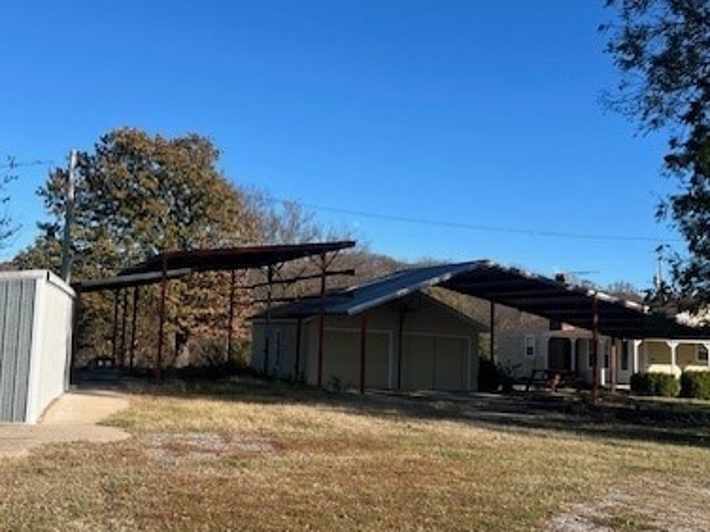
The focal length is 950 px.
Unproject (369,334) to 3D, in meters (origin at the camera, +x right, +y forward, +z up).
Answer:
(0.42, 30.11, -2.16)

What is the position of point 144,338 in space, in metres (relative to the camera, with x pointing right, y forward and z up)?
(-8.26, 36.73, -2.85)

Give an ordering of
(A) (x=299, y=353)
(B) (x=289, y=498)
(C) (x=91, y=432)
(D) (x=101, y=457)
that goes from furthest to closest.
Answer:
(A) (x=299, y=353)
(C) (x=91, y=432)
(D) (x=101, y=457)
(B) (x=289, y=498)

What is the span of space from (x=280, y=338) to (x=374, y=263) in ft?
107

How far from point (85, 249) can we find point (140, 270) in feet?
21.3

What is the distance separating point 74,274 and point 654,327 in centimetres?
2092

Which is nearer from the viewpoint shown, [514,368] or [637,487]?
[637,487]

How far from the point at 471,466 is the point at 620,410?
1386 centimetres

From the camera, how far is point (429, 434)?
15653 millimetres

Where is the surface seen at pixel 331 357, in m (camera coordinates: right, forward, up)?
(-0.76, 29.66, -2.84)

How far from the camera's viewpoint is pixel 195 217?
37.4m

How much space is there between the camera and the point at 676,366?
4466 centimetres

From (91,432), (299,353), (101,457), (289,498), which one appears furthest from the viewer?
(299,353)

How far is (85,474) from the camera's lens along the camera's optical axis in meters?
9.64

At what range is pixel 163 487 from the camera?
903 centimetres

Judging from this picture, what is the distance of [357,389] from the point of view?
28628 millimetres

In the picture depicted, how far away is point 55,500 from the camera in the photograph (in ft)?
26.8

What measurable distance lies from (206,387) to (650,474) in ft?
45.5

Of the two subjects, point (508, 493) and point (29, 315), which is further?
point (29, 315)

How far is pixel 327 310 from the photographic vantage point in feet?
89.5

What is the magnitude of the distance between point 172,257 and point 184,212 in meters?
13.6

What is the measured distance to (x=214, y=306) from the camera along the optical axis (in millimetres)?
37017

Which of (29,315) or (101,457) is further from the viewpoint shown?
(29,315)
